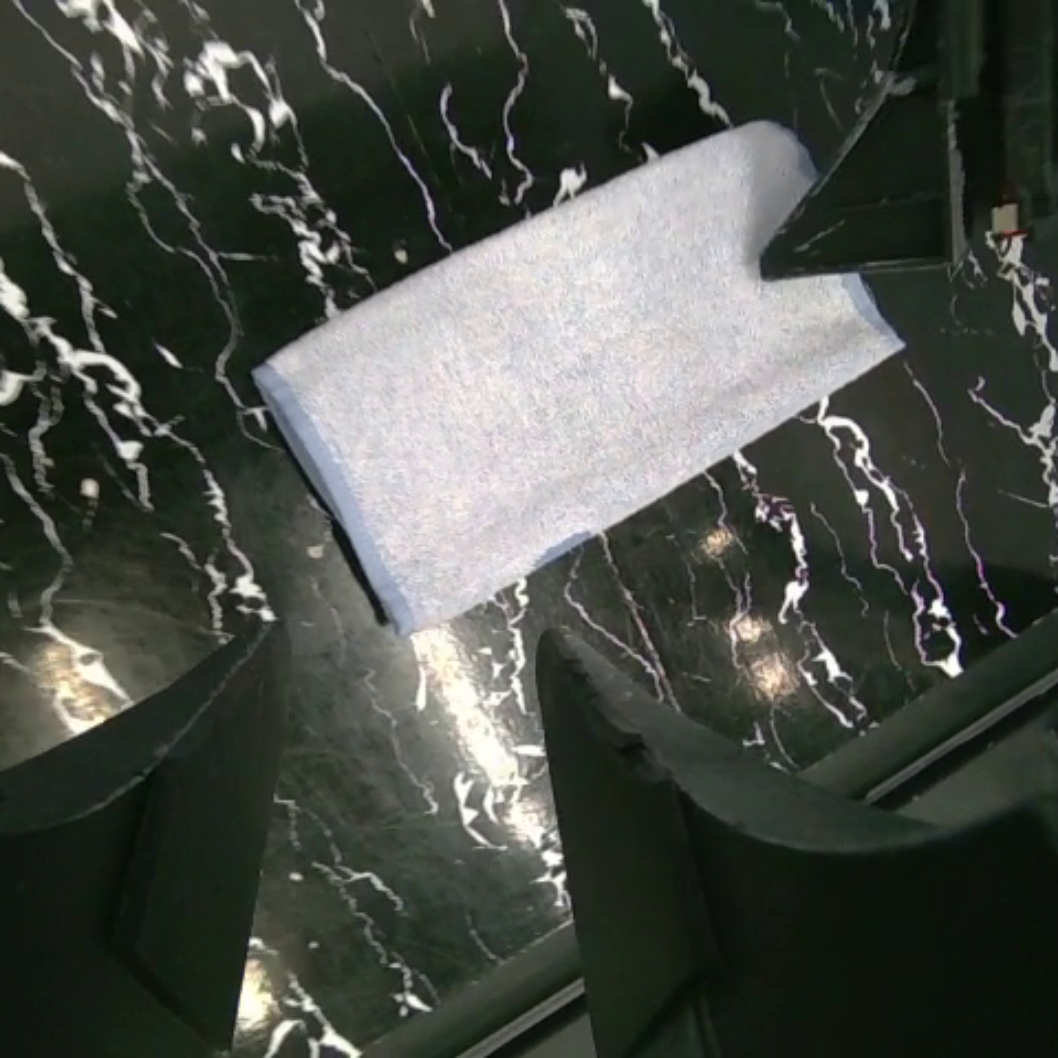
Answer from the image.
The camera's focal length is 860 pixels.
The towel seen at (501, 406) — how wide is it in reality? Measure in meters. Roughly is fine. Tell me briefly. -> 0.13 m
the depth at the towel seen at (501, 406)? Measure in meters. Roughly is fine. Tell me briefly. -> 0.36 m.
